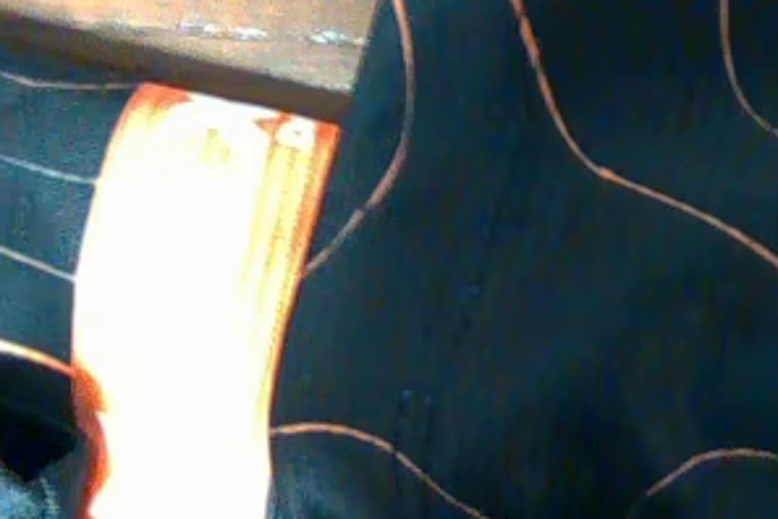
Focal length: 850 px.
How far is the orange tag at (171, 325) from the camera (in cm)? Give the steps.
Physical size ~ 2.3 cm
Endpoints: (75, 307), (278, 345)
Size in pixels = sqrt((278 - 75)**2 + (345 - 307)**2) = 207 px
Distance = focal length * physical size / size in pixels = 850 * 2.3 / 207 = 9.4 cm
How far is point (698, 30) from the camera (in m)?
0.093
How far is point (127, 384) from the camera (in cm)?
9.7
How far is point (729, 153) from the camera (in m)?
0.094
